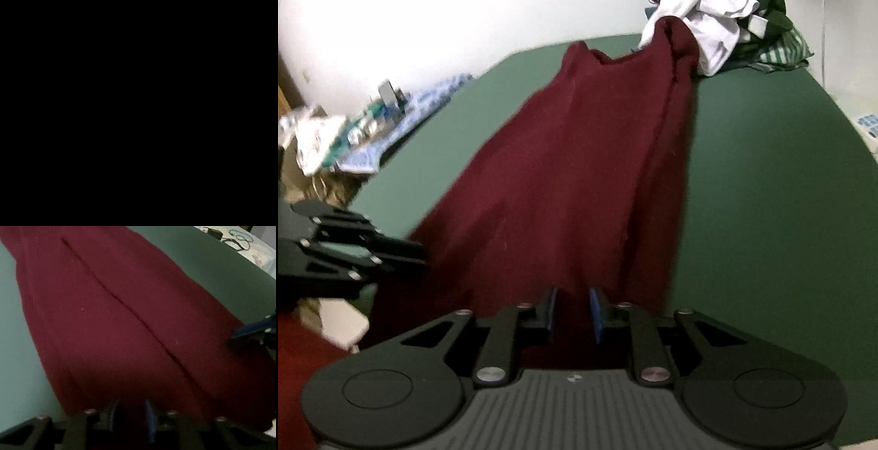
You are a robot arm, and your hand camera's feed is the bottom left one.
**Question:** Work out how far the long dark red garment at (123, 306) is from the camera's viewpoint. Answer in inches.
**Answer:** I'd say 9.4 inches.

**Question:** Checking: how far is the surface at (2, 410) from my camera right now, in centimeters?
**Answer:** About 14.7 centimeters.

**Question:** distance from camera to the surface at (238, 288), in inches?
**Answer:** It's about 13.1 inches away.

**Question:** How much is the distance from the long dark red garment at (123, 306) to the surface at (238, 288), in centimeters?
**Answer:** Around 21.3 centimeters, point to point.

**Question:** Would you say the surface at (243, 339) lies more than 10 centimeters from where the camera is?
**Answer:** yes

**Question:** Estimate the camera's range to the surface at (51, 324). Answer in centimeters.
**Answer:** Looks like 20.7 centimeters.

